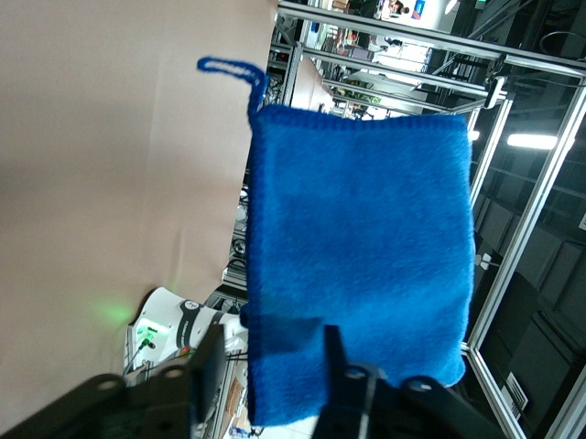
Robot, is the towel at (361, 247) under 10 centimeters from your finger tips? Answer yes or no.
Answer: Yes
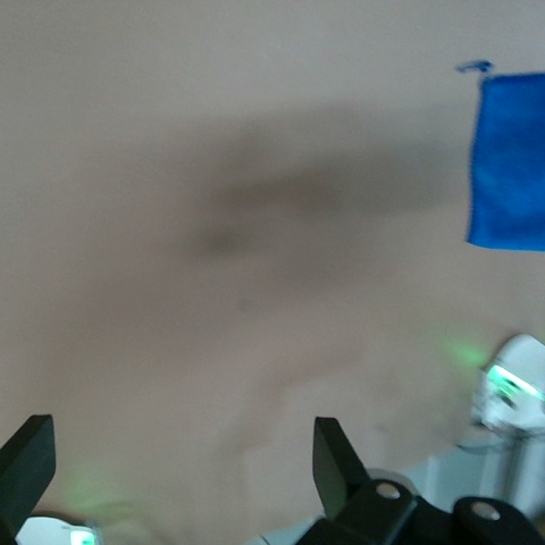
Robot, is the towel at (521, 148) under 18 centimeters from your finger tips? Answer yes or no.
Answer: No
